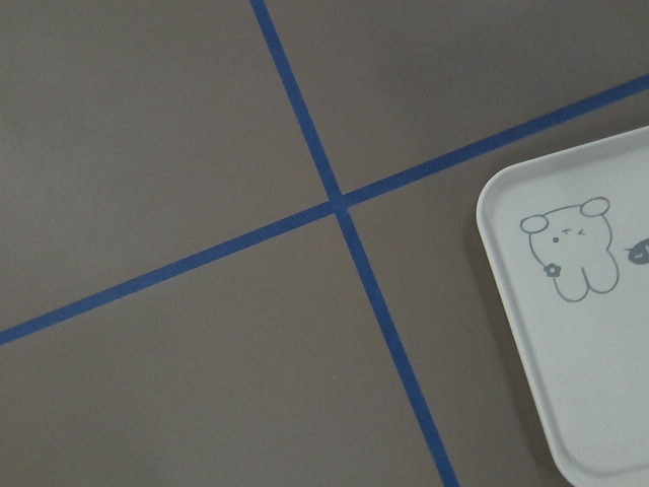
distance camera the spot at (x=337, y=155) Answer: Approximately 34.0 cm.
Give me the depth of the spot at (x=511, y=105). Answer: Approximately 32.9 cm.
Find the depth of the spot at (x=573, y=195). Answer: Approximately 31.8 cm.
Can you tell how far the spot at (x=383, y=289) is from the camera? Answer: Approximately 32.9 cm.
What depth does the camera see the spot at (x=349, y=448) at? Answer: Approximately 32.3 cm.
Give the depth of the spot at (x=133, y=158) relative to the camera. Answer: Approximately 35.7 cm.
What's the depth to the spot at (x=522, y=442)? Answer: Approximately 31.1 cm.
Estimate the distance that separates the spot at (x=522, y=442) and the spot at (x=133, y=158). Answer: Approximately 34.2 cm.
